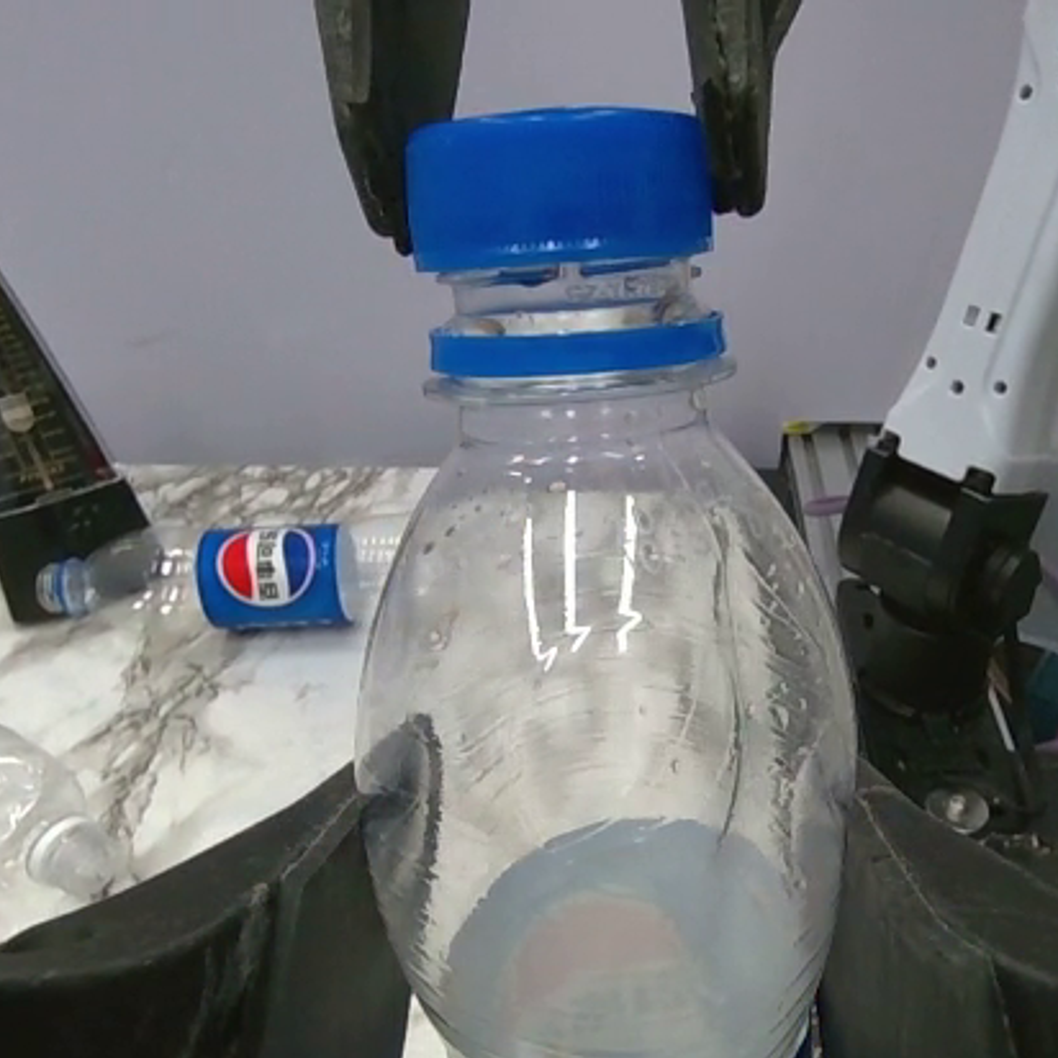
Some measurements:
To keep the blue-labelled bottle seen at x=607, y=712 from colliding with the blue label seen at x=270, y=576, which sideways direction in the image should it not be moved, right or left?
Left

Advising a photographer using on-camera flash on two matching objects: which risks being underexposed, the blue-labelled bottle seen at x=607, y=712 or the blue label seen at x=270, y=576?
The blue label

Which way should the wrist shift in the image, right or left, to go from hovering above the blue cap seen at x=514, y=191 to hovering above the blue label seen at x=270, y=576?
Left

If the photo were read like a map with north at the top, which of the blue-labelled bottle seen at x=607, y=712 or the blue cap seen at x=514, y=191 would be further north?
The blue cap

If the blue label seen at x=270, y=576 and the blue cap seen at x=514, y=191 were each packed in a box cut exactly to size, which box would the blue label seen at x=270, y=576 go into, the bigger box or the smaller box?
The bigger box

If a cord tied at the lens exactly reached the blue label seen at x=270, y=576, would it be too short for the blue-labelled bottle seen at x=607, y=712?
No

